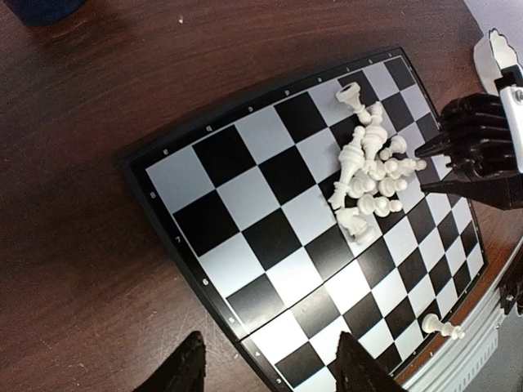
<question>Is the target, the board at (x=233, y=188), left or right of where the fingers are? Reply in plain English.</question>
<answer>Should be left.</answer>
<question>How much farther forward along the gripper's axis is the board than the fingertips, in inches? Reply in plain English.</question>
<answer>Around 3.9 inches forward.</answer>
<question>Please tell me if, in the camera image, the end effector must shift up or down to be aimed at the board. Reply in plain English.</question>
<answer>Go up to aim at the board.</answer>
